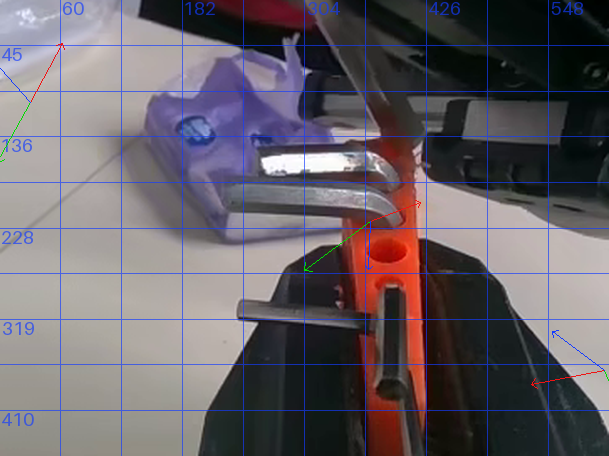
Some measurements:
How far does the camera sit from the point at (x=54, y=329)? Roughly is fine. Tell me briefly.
Around 0.26 m.
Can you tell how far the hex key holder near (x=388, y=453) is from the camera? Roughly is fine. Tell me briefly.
0.07 m from the camera.
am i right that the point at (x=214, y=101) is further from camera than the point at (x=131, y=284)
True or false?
true
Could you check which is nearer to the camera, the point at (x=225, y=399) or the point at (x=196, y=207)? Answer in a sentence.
That's the point at (x=225, y=399).
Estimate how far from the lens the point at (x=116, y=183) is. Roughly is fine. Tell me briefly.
0.37 m.
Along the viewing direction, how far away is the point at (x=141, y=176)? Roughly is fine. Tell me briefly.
Somewhere near 0.38 m.
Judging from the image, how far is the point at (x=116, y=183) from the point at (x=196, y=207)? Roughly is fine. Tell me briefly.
About 0.05 m apart.
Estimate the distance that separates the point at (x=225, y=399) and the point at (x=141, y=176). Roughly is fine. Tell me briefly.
approx 0.33 m
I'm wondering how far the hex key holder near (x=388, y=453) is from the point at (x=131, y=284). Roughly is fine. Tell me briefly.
roughly 0.25 m
